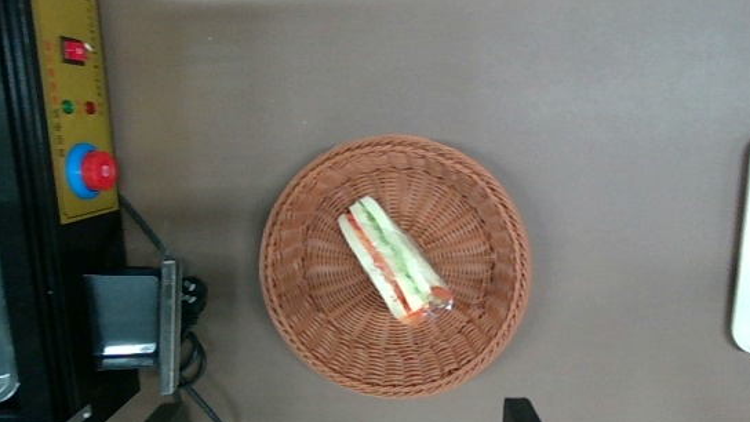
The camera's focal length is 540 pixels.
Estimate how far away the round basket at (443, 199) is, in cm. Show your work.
True size ≈ 29.2 cm
Edges: (259, 266), (530, 266)
Size in pixels = 530 − 259 = 271 px
Distance = focal length × true size ÷ size in pixels = 540 × 29.2 ÷ 271 = 58.2 cm
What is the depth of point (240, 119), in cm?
60.8
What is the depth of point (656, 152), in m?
0.60
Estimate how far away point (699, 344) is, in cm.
64.1
